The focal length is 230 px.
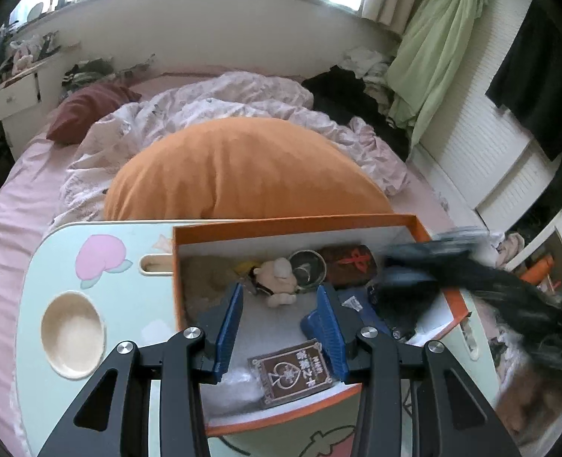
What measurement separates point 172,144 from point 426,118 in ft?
3.587

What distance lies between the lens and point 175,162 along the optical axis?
9.08 inches

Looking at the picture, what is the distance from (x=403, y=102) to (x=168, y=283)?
4.102 ft

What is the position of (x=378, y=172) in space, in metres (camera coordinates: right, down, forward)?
(0.302, -0.172, 0.651)

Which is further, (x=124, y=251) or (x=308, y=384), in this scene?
(x=124, y=251)

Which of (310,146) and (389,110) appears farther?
(389,110)

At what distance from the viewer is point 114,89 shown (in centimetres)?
58.3

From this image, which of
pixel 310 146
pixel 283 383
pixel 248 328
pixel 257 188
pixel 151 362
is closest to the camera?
pixel 151 362

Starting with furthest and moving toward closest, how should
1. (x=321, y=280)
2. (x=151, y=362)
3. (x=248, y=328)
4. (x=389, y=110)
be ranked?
(x=389, y=110)
(x=321, y=280)
(x=248, y=328)
(x=151, y=362)

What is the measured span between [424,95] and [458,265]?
1.087 m

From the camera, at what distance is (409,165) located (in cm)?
100.4

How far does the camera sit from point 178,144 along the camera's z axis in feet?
0.799

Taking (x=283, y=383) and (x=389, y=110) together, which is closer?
(x=283, y=383)

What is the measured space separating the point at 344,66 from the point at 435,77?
554 mm

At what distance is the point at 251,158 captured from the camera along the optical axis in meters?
0.258

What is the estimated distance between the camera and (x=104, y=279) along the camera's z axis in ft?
0.504

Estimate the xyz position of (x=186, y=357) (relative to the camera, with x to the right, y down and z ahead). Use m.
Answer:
(-0.030, 0.041, 0.061)

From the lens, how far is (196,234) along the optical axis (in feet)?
0.488

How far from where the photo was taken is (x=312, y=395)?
0.126 metres

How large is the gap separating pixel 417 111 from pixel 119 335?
49.34 inches

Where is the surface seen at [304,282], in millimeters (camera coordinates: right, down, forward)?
(20, 44, 186)

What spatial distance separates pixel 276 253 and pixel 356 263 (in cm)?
7.9

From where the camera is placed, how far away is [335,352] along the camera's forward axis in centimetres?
7.6
